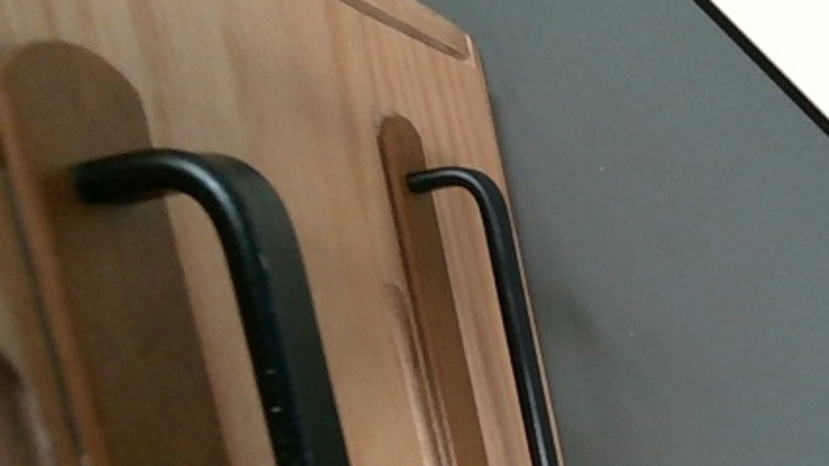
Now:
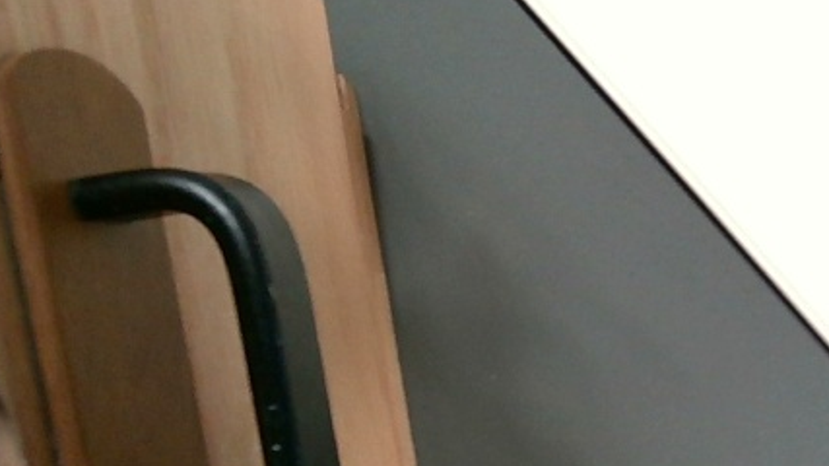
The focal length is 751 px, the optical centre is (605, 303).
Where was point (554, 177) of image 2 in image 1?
[688, 126]
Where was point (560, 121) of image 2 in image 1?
[692, 68]
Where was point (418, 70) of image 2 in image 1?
[544, 26]
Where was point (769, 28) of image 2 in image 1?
out of view
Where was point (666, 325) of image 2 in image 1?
[809, 270]
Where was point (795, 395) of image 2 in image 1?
out of view
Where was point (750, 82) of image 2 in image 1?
out of view
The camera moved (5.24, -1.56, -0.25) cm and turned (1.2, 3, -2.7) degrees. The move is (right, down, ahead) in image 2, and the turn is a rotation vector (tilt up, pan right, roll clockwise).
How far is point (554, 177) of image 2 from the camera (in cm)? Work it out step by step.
Match in image 1: (688, 126)
Lens distortion: small
Corrected for the turn = (688, 126) rotated by (-1.2, -3, 2.7) degrees = (656, 146)
Parallax in x = 656 − 554 = 102 px
Pixels from centre = 656 − 605 = 51 px
Depth = (focal length × move right − pixels from centre × move ahead) / parallax = (751 × 5.24 − 51 × (-0.25)) / 102 = (3935.24 − (-12.75)) / 102 = 3947.99 / 102 = 38.7 cm
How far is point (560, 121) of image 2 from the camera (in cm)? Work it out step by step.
Match in image 1: (692, 68)
Lens distortion: small
Corrected for the turn = (692, 68) rotated by (-1.2, -3, 2.7) degrees = (662, 90)
Parallax in x = 662 − 560 = 102 px
Pixels from centre = 662 − 605 = 57 px
Depth = (focal length × move right − pixels from centre × move ahead) / parallax = (751 × 5.24 − 57 × (-0.25)) / 102 = (3935.24 − (-14.25)) / 102 = 3949.49 / 102 = 38.7 cm
